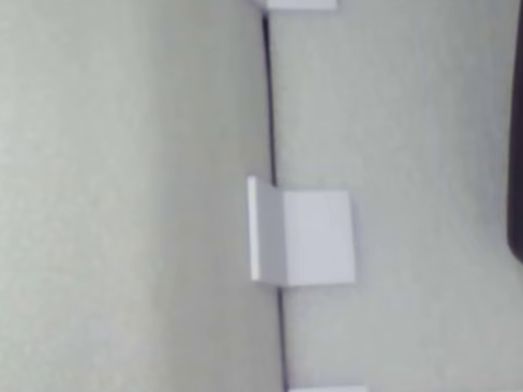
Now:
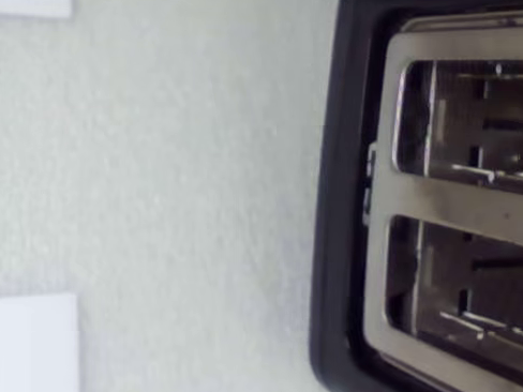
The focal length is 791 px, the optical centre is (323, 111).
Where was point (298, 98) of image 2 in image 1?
[499, 58]
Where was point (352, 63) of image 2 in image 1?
out of view
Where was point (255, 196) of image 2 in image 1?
[467, 130]
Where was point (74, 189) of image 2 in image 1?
[344, 124]
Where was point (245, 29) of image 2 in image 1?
[458, 9]
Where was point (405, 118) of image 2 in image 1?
out of view
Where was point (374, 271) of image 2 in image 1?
out of view
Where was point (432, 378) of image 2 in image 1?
out of view
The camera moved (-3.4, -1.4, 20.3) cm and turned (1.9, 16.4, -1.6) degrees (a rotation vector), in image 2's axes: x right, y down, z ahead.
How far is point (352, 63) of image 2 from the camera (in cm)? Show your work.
In image 1: out of view, so can't triangulate
Depth ≈ 43.4 cm
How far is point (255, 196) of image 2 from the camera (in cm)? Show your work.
In image 1: (467, 130)
Lens distortion: small
Corrected for the turn = (467, 130) rotated by (-1.9, -16.4, 1.6) degrees = (238, 157)
Parallax in y = 157 - 196 = -39 px
Pixels from centre = 157 - 111 = 46 px
Depth = (focal length · move down - pixels from centre · move ahead) / parallax = (791 · (-1.4) - 46 · 20.3) / (-39) = (-1107.4 - 933.8) / (-39) = -2041.2 / (-39) = 52.3 cm
